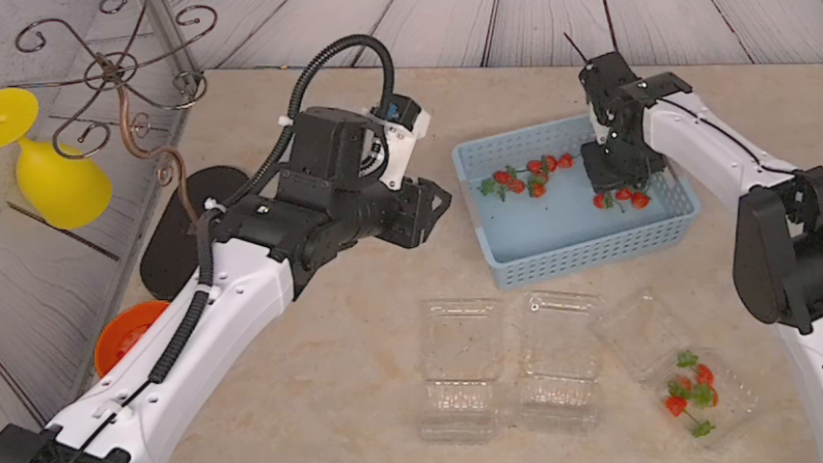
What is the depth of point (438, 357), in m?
0.914
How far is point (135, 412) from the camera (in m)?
0.437
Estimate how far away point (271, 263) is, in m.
0.544
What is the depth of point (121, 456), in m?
0.417
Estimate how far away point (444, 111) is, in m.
1.194
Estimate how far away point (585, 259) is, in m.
0.962
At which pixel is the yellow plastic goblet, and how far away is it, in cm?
(63, 184), 78.9 cm
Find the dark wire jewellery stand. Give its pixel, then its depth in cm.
(117, 66), 80.2 cm
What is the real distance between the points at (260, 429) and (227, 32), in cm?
64.4
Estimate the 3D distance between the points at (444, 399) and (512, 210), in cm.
28.9
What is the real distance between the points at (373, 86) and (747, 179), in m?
0.723
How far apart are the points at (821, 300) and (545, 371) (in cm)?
36.6
